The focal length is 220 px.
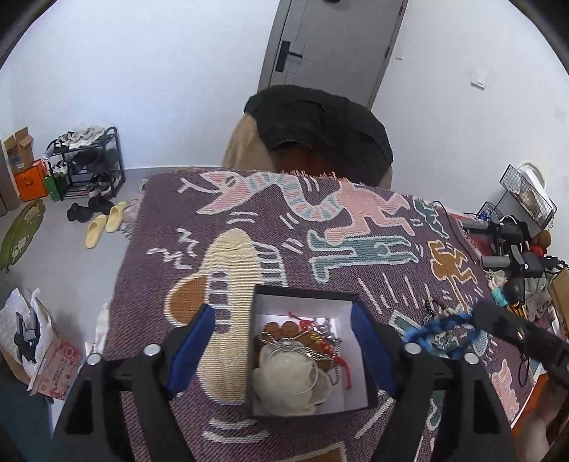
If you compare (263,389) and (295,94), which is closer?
(263,389)

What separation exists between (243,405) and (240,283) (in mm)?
141

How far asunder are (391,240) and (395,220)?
0.081m

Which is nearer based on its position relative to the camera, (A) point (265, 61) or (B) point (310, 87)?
(A) point (265, 61)

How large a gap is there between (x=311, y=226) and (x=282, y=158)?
0.267 m

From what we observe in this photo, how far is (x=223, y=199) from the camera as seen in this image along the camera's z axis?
359mm

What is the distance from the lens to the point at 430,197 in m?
1.060

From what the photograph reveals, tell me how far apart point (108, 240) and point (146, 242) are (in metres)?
1.201

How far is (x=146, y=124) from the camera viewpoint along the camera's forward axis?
49.57 inches

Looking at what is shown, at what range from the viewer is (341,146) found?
60.9cm

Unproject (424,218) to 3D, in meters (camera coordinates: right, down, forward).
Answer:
(0.356, -0.037, 0.487)

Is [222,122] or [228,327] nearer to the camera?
[228,327]

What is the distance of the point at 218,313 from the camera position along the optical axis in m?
0.224

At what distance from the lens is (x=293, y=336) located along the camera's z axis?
0.664 feet

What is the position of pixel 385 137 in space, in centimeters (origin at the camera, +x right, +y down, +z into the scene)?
(33.5, -31.8, 64.7)

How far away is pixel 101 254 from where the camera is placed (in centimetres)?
98.1

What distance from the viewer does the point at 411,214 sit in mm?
479

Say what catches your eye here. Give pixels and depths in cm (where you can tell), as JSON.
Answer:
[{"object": "silver chain", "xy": [301, 346]}, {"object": "blue beaded strand", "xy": [443, 324]}, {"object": "patterned blanket", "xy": [356, 221], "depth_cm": 40.3}, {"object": "black box", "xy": [304, 298], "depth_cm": 20.7}]
